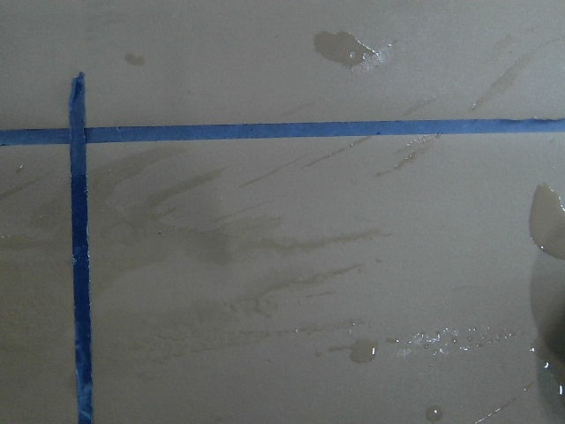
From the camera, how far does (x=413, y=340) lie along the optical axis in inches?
11.11

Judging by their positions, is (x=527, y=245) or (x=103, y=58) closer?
(x=103, y=58)

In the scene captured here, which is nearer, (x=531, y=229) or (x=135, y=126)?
(x=135, y=126)

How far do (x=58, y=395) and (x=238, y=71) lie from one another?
9.45 inches

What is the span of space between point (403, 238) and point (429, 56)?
0.427 ft

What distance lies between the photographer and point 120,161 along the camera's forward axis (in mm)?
268

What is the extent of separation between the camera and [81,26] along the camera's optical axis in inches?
10.57

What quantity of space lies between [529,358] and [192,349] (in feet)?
0.771

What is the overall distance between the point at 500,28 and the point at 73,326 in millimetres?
358

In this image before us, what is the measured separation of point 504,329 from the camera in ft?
0.947

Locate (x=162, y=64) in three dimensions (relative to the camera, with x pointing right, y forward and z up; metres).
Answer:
(-0.080, 0.273, 0.099)

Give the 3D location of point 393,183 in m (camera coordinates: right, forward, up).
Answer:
(0.076, 0.285, 0.022)

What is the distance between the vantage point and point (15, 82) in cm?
26.3

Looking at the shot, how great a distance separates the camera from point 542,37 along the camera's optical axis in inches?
11.77

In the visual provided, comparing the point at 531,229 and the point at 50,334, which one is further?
the point at 531,229

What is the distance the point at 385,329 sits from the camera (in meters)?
0.281

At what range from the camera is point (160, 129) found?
27.1 cm

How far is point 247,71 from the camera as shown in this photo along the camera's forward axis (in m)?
0.278

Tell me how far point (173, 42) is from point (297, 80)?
0.087 metres

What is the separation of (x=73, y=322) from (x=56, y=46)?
179 mm

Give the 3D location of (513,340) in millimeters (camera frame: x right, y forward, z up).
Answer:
(162, 289, -89)
